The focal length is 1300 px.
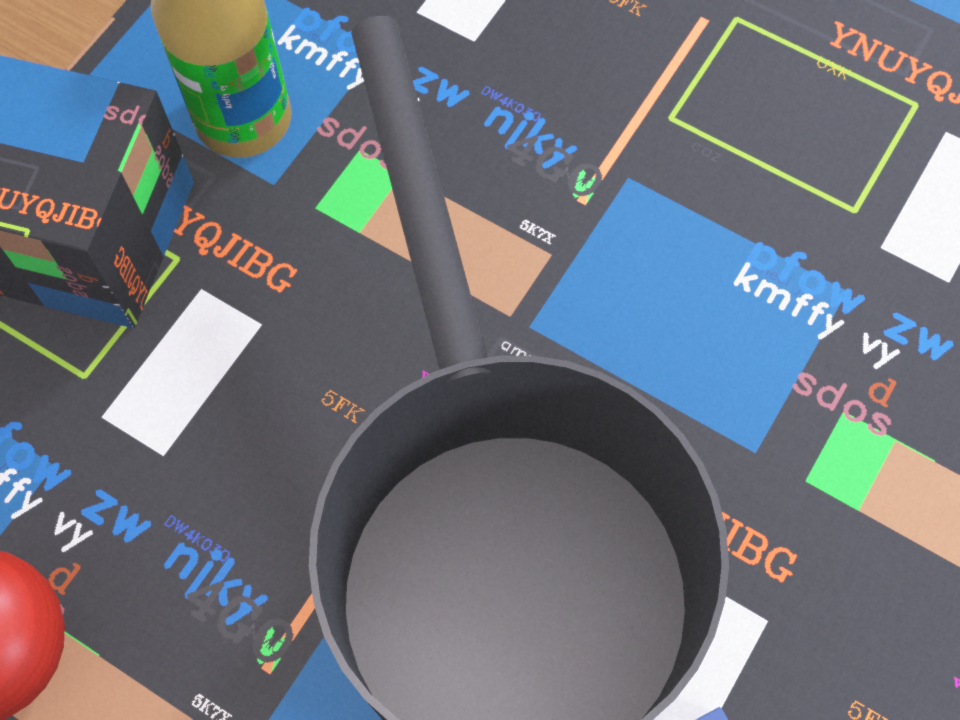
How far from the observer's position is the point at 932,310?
67.1 centimetres

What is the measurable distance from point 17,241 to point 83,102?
75 mm

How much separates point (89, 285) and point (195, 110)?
113 millimetres

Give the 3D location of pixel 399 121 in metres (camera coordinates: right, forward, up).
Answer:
(-0.036, 0.582, 0.107)

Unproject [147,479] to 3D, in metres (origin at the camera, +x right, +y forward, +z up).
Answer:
(-0.163, 0.639, -0.059)

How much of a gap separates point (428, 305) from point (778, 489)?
0.200m

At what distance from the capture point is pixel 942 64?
73.0 cm

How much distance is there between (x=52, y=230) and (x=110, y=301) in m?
0.058

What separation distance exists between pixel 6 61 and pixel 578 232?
11.75 inches

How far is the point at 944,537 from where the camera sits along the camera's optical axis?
62.4cm

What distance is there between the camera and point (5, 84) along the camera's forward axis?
62.6cm

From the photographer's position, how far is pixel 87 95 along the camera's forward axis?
62.3 cm

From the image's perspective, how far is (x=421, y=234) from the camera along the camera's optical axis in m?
0.572

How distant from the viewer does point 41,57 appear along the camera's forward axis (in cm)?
155.9

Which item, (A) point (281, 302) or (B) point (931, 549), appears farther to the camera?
(A) point (281, 302)

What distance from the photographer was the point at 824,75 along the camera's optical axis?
2.387 ft

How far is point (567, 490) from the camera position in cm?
63.1

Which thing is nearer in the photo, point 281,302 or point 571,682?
point 571,682

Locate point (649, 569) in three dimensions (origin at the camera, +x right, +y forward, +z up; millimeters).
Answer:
(80, 615, -99)

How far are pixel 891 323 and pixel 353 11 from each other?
13.64 inches
